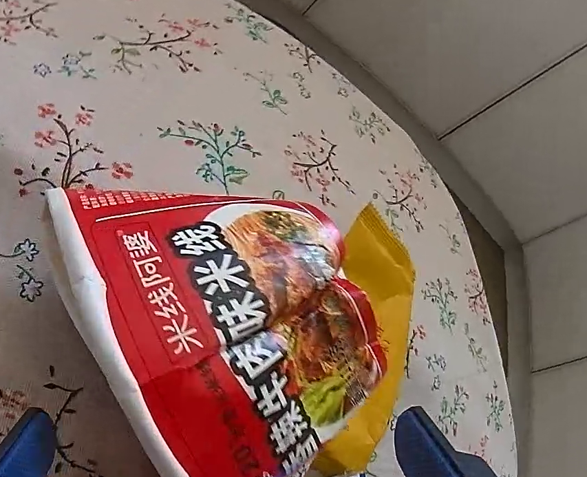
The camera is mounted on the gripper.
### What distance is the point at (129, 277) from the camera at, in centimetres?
10.0cm

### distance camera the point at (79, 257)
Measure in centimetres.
9.6cm

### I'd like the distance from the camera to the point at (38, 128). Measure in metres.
0.148m

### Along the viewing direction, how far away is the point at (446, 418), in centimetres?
25.2cm

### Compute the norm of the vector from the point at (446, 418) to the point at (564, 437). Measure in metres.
0.651m

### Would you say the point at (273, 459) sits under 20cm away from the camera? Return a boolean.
true

